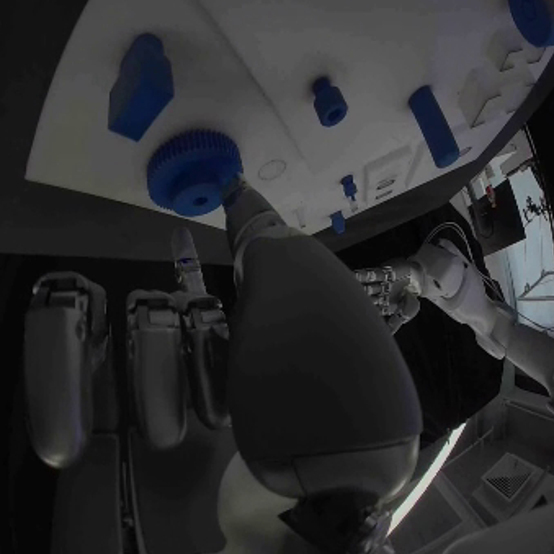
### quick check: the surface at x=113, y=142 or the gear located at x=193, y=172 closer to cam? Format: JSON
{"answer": "surface at x=113, y=142"}

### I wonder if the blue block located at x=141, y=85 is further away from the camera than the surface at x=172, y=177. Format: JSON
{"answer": false}

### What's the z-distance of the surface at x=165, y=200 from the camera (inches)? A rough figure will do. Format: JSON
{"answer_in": 5}

